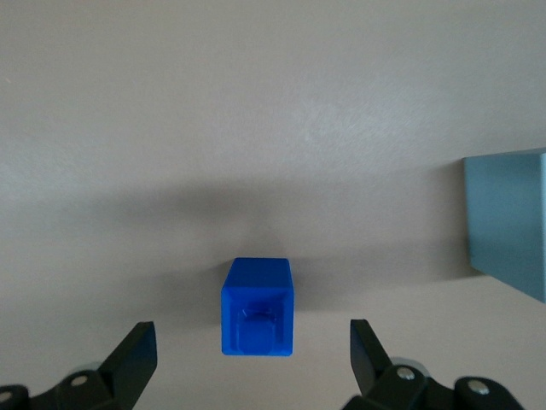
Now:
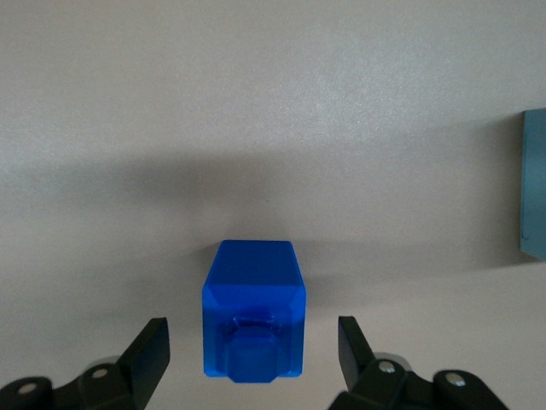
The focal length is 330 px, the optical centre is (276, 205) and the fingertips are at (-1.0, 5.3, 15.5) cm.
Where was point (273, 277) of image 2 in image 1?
[271, 281]
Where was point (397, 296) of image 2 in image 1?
[373, 302]
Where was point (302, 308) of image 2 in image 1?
[291, 304]
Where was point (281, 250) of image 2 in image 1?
[280, 265]
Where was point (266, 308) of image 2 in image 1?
[266, 303]
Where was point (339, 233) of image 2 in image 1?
[325, 252]
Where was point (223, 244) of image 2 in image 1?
[236, 261]
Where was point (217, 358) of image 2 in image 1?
[231, 339]
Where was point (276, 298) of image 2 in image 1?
[273, 296]
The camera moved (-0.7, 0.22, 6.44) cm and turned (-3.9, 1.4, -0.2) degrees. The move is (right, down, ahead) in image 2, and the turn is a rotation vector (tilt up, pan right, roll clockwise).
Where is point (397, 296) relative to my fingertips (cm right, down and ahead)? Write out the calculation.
Match in image 1: (373, 302)
Lens distortion: small
Without the rotation = (373, 302) rotated by (3.9, -1.4, 0.2) degrees = (362, 278)
Parallax in x = 362 - 397 = -35 px
Pixels from centre = 362 - 276 = 86 px
Depth = (focal length * move right - pixels from centre * move ahead) / parallax = (330 * (-0.7) - 86 * 6.44) / (-35) = (-231 - 553.84) / (-35) = -784.84 / (-35) = 22.4 cm
Right of the camera = (x - centre x) * depth / focal length = (397 - 276) * 22.4 / 330 = 8.2 cm
Down from the camera = (y - centre y) * depth / focal length = (296 - 205) * 22.4 / 330 = 6.2 cm
From the fingertips = (right, down, depth) - fingertips = (8.2, 6.2, 22.4) - (-1.0, 5.3, 15.5) = (9.2, 0.9, 6.9) cm
If I closed now, would that point be between the fingertips? no
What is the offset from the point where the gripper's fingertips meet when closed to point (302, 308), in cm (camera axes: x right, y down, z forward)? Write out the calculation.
Match in image 1: (291, 304)
Lens distortion: small
Without the rotation = (291, 304) rotated by (3.9, -1.4, 0.2) degrees = (282, 280)
Parallax in y = 280 - 308 = -28 px
Pixels from centre = 280 - 205 = 75 px
Depth = (focal length * move down - pixels from centre * move ahead) / parallax = (330 * 0.22 - 75 * 6.44) / (-28) = (72.6 - 483) / (-28) = -410.4 / (-28) = 14.7 cm
Right of the camera = (x - centre x) * depth / focal length = (302 - 276) * 14.7 / 330 = 1.2 cm
Down from the camera = (y - centre y) * depth / focal length = (308 - 205) * 14.7 / 330 = 4.6 cm
From the fingertips = (right, down, depth) - fingertips = (1.2, 4.6, 14.7) - (-1.0, 5.3, 15.5) = (2.2, -0.7, -0.8) cm
If I closed now, would that point be between the fingertips? maybe
